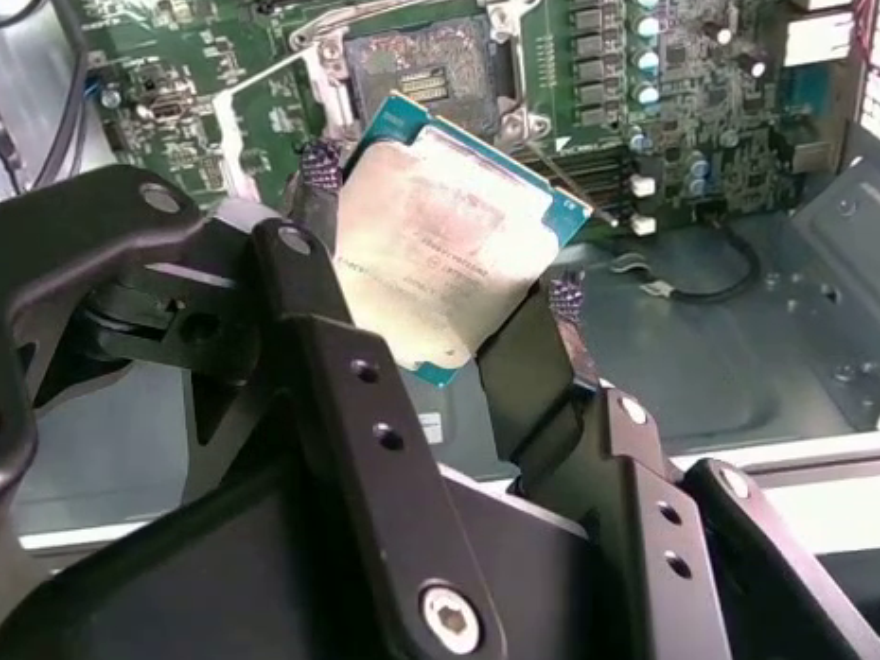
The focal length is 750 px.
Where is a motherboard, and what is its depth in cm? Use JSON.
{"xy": [581, 6], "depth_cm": 29.9}
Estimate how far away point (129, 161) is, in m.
0.344
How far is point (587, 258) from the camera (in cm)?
35.9
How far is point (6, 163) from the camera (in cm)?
35.2
